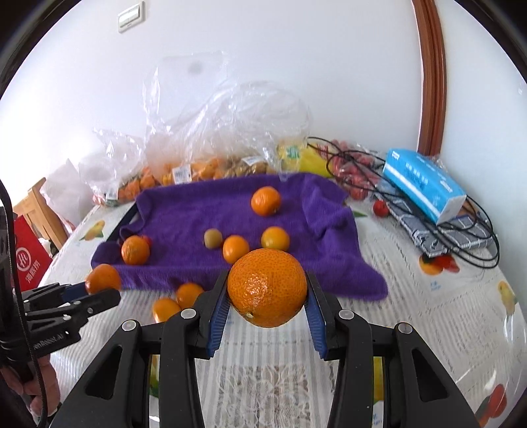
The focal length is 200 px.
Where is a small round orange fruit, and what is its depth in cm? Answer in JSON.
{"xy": [235, 246], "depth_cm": 22.5}
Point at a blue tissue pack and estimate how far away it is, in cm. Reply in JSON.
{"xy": [425, 183], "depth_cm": 24.4}
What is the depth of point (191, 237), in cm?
28.0
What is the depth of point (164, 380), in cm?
4.2
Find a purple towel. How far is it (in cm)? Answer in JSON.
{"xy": [176, 214], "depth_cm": 33.2}
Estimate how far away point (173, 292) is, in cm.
21.1
